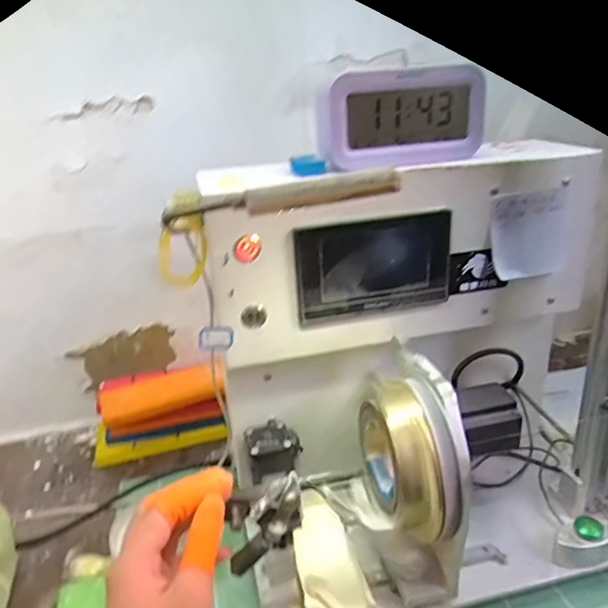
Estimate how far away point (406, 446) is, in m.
0.39
